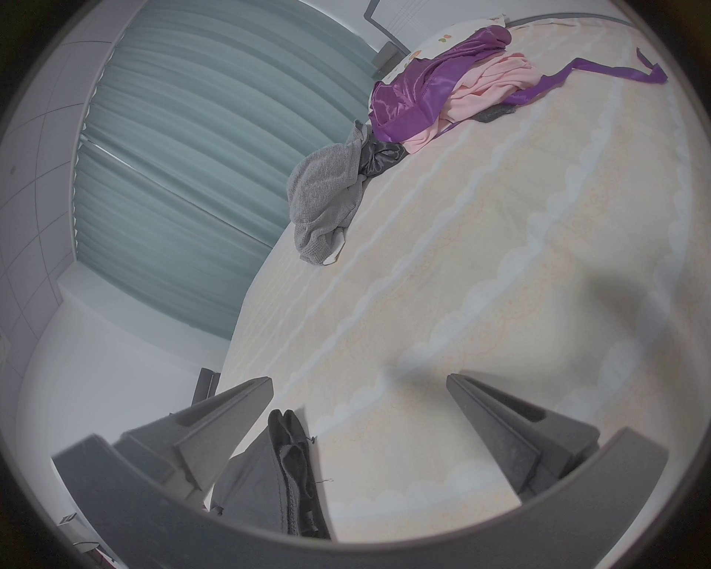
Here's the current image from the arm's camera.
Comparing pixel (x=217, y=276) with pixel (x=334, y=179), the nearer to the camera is pixel (x=334, y=179).
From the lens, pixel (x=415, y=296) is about 5.6 in away.
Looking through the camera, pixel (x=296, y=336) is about 11.0 in away.
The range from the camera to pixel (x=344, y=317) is 8.0 in.
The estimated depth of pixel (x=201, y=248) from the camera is 57.1 in.
